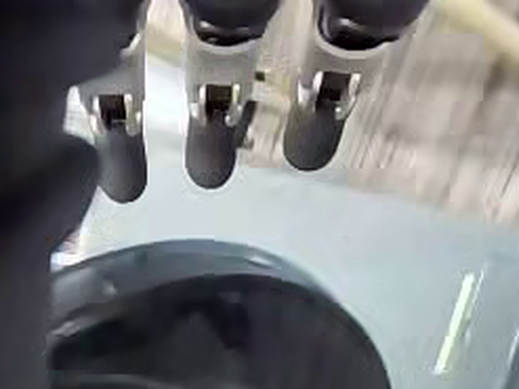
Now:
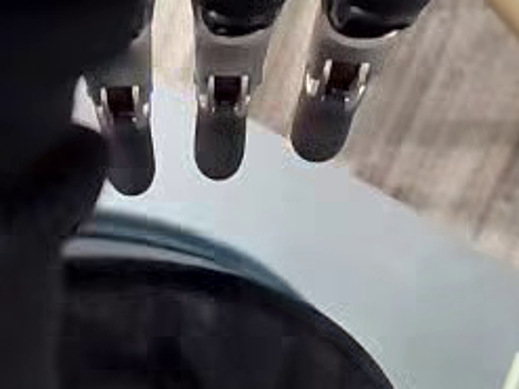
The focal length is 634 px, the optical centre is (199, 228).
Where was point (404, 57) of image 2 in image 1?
hidden
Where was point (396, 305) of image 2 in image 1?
[355, 266]
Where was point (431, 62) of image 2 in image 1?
hidden
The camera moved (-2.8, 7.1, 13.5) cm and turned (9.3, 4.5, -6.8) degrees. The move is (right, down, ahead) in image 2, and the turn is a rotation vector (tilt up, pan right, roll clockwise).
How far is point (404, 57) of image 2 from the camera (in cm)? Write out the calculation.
In image 1: hidden, so can't triangulate
Depth ~ 69.8 cm
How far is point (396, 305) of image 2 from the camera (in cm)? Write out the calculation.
In image 1: (355, 266)
Lens distortion: small
Corrected for the turn = (355, 266) rotated by (-9.3, -4.5, 6.8) degrees = (295, 385)
Shift in x = 295 - 396 = -101 px
Pixels from centre = 295 - 199 = 96 px
Depth = (focal length * move right - pixels from centre * move ahead) / shift = (634 * (-2.8) - 96 * 13.5) / (-101) = (-1775.2 - 1296) / (-101) = -3071.2 / (-101) = 30.4 cm
